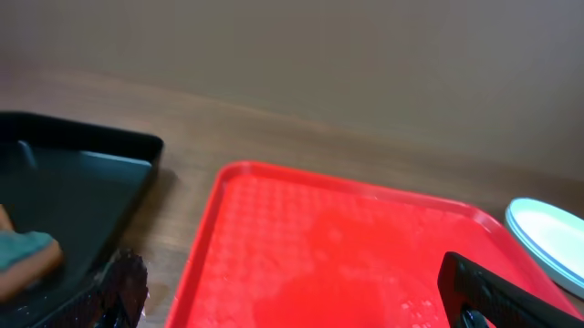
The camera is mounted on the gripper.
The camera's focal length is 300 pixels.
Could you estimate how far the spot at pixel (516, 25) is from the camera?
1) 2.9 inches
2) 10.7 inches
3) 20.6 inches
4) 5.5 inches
3) 20.6 inches
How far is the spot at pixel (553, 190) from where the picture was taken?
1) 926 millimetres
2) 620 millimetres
2) 620 millimetres
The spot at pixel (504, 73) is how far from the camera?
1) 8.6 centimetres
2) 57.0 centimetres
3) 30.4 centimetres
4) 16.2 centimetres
2) 57.0 centimetres
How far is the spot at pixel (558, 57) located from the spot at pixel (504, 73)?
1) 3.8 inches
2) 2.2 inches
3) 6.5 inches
1) 3.8 inches
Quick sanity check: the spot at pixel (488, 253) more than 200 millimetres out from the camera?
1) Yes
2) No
1) Yes
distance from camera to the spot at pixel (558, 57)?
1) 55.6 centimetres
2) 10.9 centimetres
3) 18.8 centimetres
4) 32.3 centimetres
1) 55.6 centimetres
